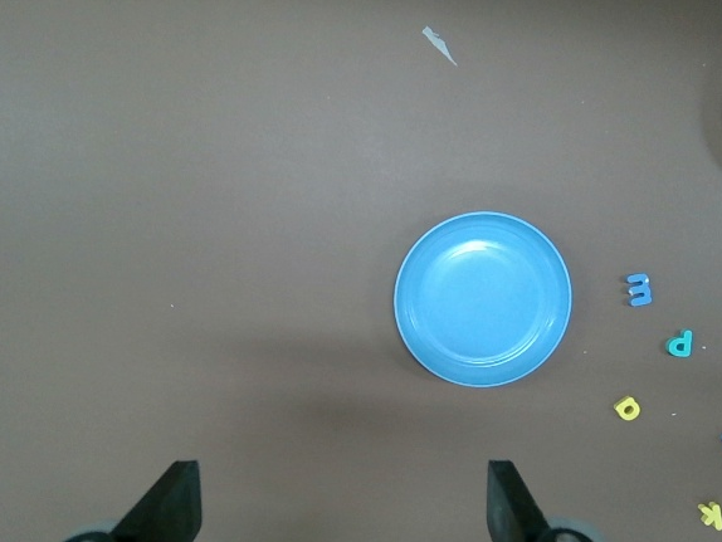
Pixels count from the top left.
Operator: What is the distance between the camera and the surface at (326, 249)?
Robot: 0.567 meters
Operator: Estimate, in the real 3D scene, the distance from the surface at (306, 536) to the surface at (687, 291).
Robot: 0.542 meters
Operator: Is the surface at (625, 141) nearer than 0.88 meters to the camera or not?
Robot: yes
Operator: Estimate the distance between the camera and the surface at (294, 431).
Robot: 0.582 meters
